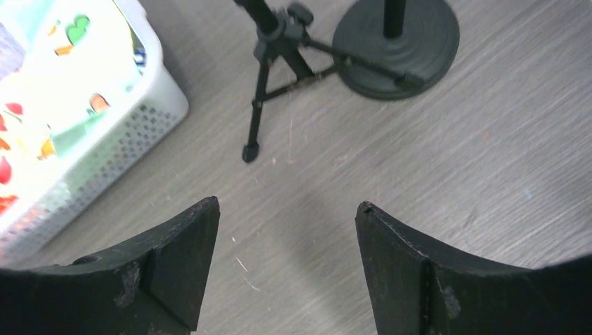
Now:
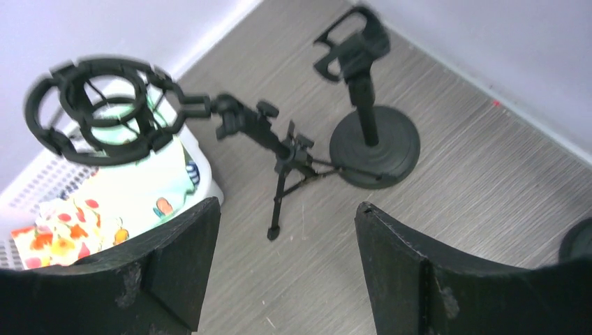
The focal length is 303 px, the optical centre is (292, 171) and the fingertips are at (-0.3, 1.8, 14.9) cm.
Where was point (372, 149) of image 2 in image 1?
[392, 41]
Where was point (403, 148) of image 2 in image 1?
[435, 43]
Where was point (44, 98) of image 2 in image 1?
out of view
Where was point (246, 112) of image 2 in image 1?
out of view
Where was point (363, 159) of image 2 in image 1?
[378, 55]
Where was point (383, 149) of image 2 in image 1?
[408, 42]
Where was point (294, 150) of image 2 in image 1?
[285, 22]
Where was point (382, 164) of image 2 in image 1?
[403, 63]
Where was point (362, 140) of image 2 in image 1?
[380, 29]
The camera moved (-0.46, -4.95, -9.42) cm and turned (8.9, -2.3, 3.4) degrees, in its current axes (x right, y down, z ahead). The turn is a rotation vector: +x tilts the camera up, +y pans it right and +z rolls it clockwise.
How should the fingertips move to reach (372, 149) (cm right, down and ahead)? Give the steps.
Same point in image 1: (392, 41)
Lens distortion: small
Without the rotation = (392, 41) rotated by (-8.9, 2.3, -3.4) degrees = (394, 87)
Parallax in y = 87 − 149 = -62 px
Pixels from centre = 87 − 171 = -84 px
Depth = (focal length × move down − pixels from centre × move ahead) / parallax = (303 × (-4.95) − (-84) × (-9.42)) / (-62) = (-1499.85 − 791.28) / (-62) = -2291.13 / (-62) = 37.0 cm
Right of the camera = (x − centre x) × depth / focal length = (372 − 292) × 37.0 / 303 = 9.8 cm
Down from the camera = (y − centre y) × depth / focal length = (149 − 171) × 37.0 / 303 = -2.7 cm
Offset = (right, down, depth) − fingertips = (9.8, -2.7, 37.0) − (-0.3, 1.8, 14.9) = (10.1, -4.5, 22.1) cm
Between the fingers? no
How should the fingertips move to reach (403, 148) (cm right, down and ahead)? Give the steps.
Same point in image 1: (435, 43)
Lens distortion: small
Without the rotation = (435, 43) rotated by (-8.9, 2.3, -3.4) degrees = (436, 85)
Parallax in y = 85 − 148 = -63 px
Pixels from centre = 85 − 171 = -86 px
Depth = (focal length × move down − pixels from centre × move ahead) / parallax = (303 × (-4.95) − (-86) × (-9.42)) / (-63) = (-1499.85 − 810.12) / (-63) = -2309.97 / (-63) = 36.7 cm
Right of the camera = (x − centre x) × depth / focal length = (403 − 292) × 36.7 / 303 = 13.4 cm
Down from the camera = (y − centre y) × depth / focal length = (148 − 171) × 36.7 / 303 = -2.8 cm
Offset = (right, down, depth) − fingertips = (13.4, -2.8, 36.7) − (-0.3, 1.8, 14.9) = (13.7, -4.6, 21.8) cm
Between the fingers? no
